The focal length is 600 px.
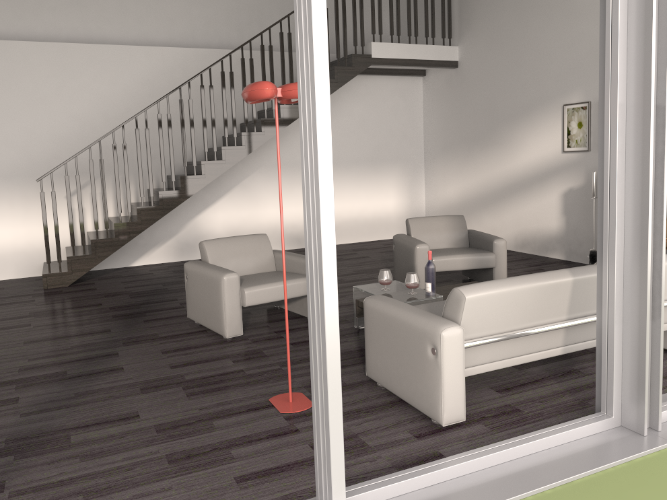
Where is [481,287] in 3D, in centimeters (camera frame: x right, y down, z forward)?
(75, 19, 305)

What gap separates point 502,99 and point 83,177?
5789 mm

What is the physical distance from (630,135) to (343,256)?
591 centimetres

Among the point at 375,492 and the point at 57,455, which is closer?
the point at 375,492

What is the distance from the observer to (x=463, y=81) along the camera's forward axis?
351 inches

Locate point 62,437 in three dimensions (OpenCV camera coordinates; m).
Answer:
(-1.41, 0.97, 3.15)

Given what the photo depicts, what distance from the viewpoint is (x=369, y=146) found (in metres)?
9.64

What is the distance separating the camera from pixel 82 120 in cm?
782

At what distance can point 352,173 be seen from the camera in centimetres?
957

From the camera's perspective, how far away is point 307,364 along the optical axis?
4.09m

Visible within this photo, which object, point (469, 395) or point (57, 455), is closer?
point (57, 455)

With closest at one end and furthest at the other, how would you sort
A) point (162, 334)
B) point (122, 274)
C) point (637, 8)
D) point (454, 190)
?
point (637, 8) < point (162, 334) < point (122, 274) < point (454, 190)

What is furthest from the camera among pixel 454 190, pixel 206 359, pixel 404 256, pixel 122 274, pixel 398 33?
pixel 454 190

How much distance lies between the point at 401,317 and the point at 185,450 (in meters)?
1.29

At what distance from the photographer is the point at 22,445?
10.1ft

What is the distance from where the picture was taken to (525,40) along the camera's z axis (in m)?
7.67

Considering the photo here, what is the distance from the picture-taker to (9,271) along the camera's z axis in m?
7.69

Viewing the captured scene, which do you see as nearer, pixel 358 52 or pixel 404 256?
pixel 404 256

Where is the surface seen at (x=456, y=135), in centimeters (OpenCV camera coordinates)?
(192, -178, 922)

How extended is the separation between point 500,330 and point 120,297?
451 centimetres

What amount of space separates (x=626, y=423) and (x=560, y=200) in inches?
195

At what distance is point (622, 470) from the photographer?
2602 millimetres

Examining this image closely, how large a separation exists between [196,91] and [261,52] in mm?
1252
